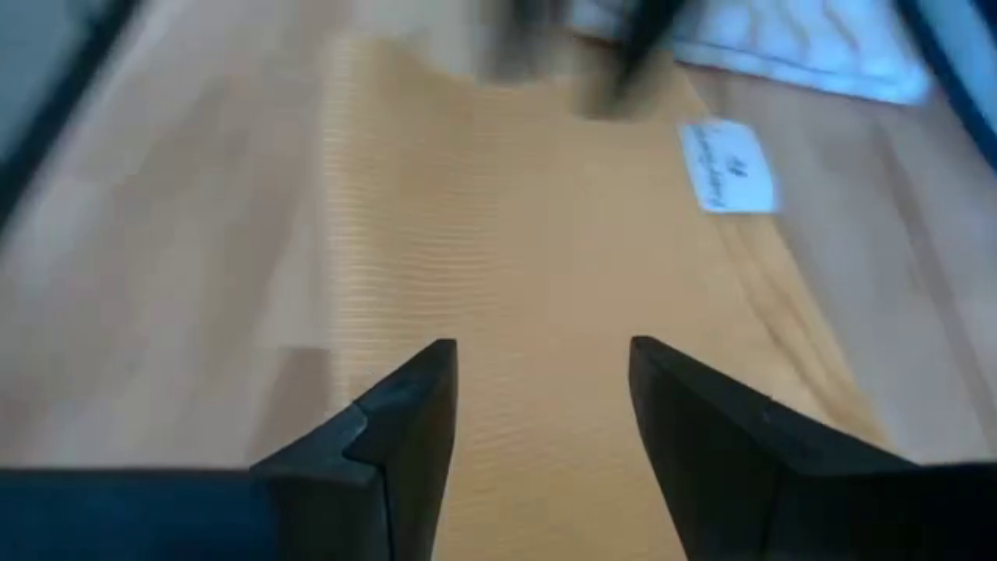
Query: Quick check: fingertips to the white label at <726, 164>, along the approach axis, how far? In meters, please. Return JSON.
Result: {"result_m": 0.18}
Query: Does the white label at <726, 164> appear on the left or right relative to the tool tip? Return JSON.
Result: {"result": "right"}
